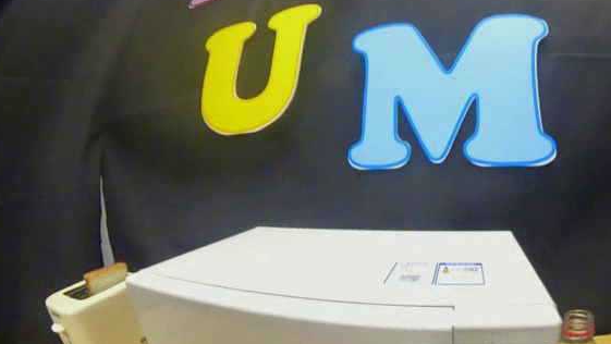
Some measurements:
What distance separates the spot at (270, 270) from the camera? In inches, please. roughly 12.5 inches
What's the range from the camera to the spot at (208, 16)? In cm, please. roughly 88.8 centimetres
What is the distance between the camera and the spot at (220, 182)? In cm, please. roughly 79.8 centimetres
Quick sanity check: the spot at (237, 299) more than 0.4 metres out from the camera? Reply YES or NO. NO
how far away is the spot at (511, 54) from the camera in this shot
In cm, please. roughly 50.4 centimetres
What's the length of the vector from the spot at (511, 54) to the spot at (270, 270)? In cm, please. roughly 52.7 centimetres
